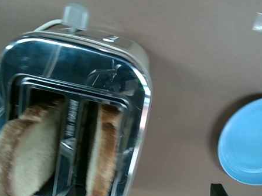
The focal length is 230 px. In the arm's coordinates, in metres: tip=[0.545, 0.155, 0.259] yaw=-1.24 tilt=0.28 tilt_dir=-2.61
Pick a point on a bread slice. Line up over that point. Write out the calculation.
Bread slice: at (103, 153)
Where the gripper would land: (144, 132)
Offset right in the image ≈ -0.041 m
Offset up in the image ≈ -0.007 m
Image right, in the arm's axes = (cos(yaw), sin(yaw)) = (cos(-1.24), sin(-1.24)) = (0.325, -0.946)
Image up, in the arm's axes = (-sin(yaw), cos(yaw)) = (0.946, 0.325)
Move = offset right · image right + offset up · image up = -0.041 · (0.325, -0.946) + (-0.007) · (0.946, 0.325) = (-0.020, 0.037) m
Goal = tip + move = (0.545, 0.155) + (-0.020, 0.037) = (0.525, 0.192) m
Distance to move = √((-0.020)² + 0.037²) = 0.042 m
Lined up before the move (within 0.02 m)? 0.042 ≥ 0.02, so no
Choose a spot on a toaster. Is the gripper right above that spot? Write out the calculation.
Toaster: at (69, 130)
Where the gripper would land: (144, 132)
Offset right in the image ≈ -0.078 m
Offset up in the image ≈ 0.009 m
Image right, in the arm's axes = (cos(yaw), sin(yaw)) = (cos(-1.24), sin(-1.24)) = (0.325, -0.946)
Image up, in the arm's axes = (-sin(yaw), cos(yaw)) = (0.946, 0.325)
Move = offset right · image right + offset up · image up = -0.078 · (0.325, -0.946) + 0.009 · (0.946, 0.325) = (-0.017, 0.077) m
Goal = tip + move = (0.545, 0.155) + (-0.017, 0.077) = (0.528, 0.232) m
Distance to move = √((-0.017)² + 0.077²) = 0.079 m
Lined up (within 0.02 m)? 0.079 ≥ 0.02, so no
